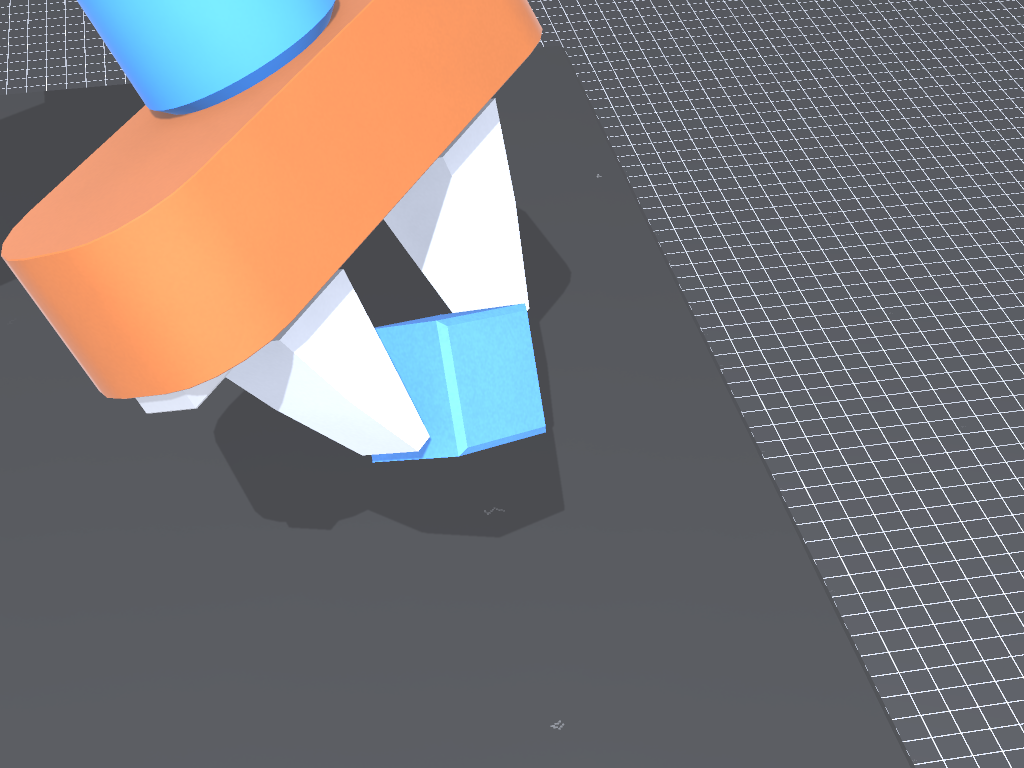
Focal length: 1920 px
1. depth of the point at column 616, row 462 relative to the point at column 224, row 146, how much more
23.1 centimeters
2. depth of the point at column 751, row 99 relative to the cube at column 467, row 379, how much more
181.6 centimeters
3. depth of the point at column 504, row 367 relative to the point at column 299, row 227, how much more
5.4 centimeters
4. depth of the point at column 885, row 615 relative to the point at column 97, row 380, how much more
115.4 centimeters
